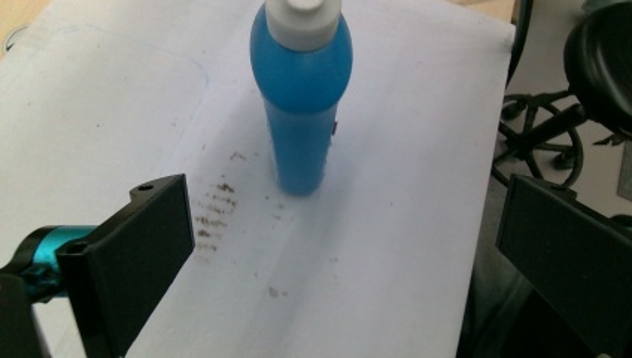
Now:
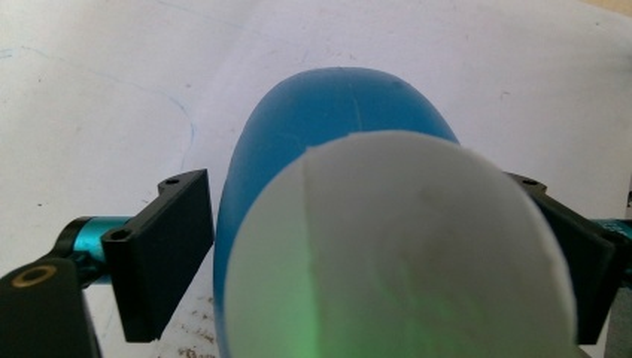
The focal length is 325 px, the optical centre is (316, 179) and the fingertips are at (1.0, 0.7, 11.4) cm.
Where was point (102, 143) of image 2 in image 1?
[143, 88]
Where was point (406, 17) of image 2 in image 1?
[354, 13]
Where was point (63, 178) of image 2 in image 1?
[115, 109]
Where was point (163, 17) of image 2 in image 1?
[187, 8]
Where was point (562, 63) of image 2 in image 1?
[457, 45]
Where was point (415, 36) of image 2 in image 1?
[360, 26]
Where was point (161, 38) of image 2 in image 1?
[186, 21]
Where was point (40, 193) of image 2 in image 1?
[98, 118]
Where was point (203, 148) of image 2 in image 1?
[214, 92]
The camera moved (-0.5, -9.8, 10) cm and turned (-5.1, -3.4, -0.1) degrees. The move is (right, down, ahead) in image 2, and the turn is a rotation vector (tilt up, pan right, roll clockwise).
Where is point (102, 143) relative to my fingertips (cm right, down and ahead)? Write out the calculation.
In image 1: (143, 88)
Lens distortion: small
Corrected for the turn = (143, 88) rotated by (5.1, 3.4, 0.1) degrees = (163, 59)
Parallax in y = 59 − 143 = -84 px
Pixels from centre = 59 − 179 = -120 px
Depth = (focal length × move down − pixels from centre × move ahead) ÷ parallax = (325 × (-9.8) − (-120) × 10) ÷ (-84) = (-3185 − (-1200)) ÷ (-84) = -1985 ÷ (-84) = 23.6 cm
Right of the camera ≈ -15.7 cm
Down from the camera ≈ -2.6 cm
Offset = (right, down, depth) − fingertips = (-15.7, -2.6, 23.6) − (1.0, 0.7, 11.4) = (-16.7, -3.3, 12.2) cm
Would the fingertips close on that exact spot? no
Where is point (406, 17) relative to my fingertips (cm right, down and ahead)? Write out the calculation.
In image 1: (354, 13)
Lens distortion: small
Corrected for the turn = (354, 13) rotated by (5.1, 3.4, 0.1) degrees = (377, -27)
Parallax in y = -27 − 17 = -44 px
Pixels from centre = -27 − 179 = -206 px
Depth = (focal length × move down − pixels from centre × move ahead) ÷ parallax = (325 × (-9.8) − (-206) × 10) ÷ (-44) = (-3185 − (-2060)) ÷ (-44) = -1125 ÷ (-44) = 25.6 cm
Right of the camera = (x − centre x) × depth ÷ focal length = (406 − 316) × 25.6 ÷ 325 = 7.1 cm
Down from the camera = (y − centre y) × depth ÷ focal length = (17 − 179) × 25.6 ÷ 325 = -12.8 cm
Offset = (right, down, depth) − fingertips = (7.1, -12.8, 25.6) − (1.0, 0.7, 11.4) = (6.1, -13.5, 14.2) cm
Would the fingertips close on that exact spot? no
